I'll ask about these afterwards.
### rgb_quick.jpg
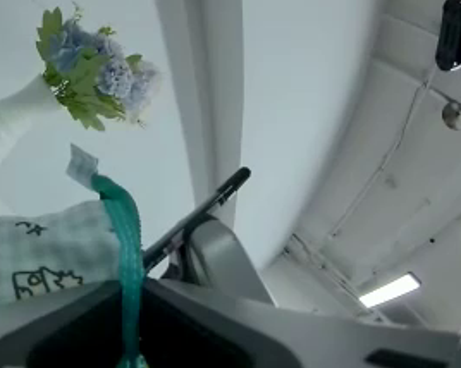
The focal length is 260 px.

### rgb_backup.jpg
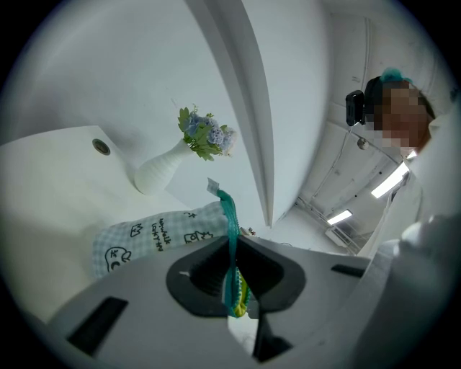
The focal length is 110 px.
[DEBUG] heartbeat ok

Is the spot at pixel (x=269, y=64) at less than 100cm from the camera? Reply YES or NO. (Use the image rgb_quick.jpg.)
YES
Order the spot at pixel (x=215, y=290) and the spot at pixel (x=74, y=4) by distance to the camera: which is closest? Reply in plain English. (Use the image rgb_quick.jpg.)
Looking at the spot at pixel (x=215, y=290) and the spot at pixel (x=74, y=4), what sits nearer the lens is the spot at pixel (x=215, y=290).
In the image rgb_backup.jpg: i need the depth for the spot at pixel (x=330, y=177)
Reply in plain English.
Looking through the camera, the spot at pixel (x=330, y=177) is about 235.5cm away.
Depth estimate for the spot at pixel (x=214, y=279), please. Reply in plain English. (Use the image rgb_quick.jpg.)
The distance between the lens and the spot at pixel (x=214, y=279) is 12.7cm.
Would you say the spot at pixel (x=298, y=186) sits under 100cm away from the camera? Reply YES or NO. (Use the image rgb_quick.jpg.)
NO
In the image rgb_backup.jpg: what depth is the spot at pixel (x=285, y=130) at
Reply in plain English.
Measured from the camera, the spot at pixel (x=285, y=130) is 77.0cm away.
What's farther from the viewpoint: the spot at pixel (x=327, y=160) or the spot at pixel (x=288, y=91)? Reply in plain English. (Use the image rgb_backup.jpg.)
Depth comparison of the spot at pixel (x=327, y=160) and the spot at pixel (x=288, y=91): the farther is the spot at pixel (x=327, y=160).
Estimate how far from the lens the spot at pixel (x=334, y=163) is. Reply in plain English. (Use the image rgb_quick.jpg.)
The scene depth at the spot at pixel (x=334, y=163) is 314.1cm.
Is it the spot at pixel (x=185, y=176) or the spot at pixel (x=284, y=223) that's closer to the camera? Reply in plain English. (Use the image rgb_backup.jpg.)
Between the spot at pixel (x=284, y=223) and the spot at pixel (x=185, y=176), the nearer to the camera turns out to be the spot at pixel (x=185, y=176).
